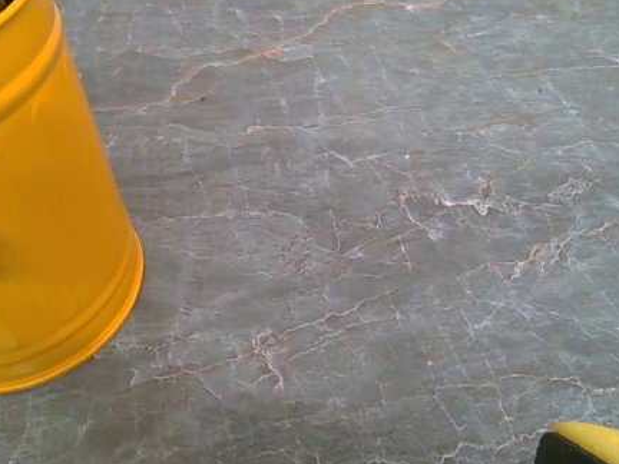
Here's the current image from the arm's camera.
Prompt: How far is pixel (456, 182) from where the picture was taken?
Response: 247 mm.

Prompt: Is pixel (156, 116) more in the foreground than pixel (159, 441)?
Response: No.

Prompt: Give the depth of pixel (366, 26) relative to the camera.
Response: 334 mm.

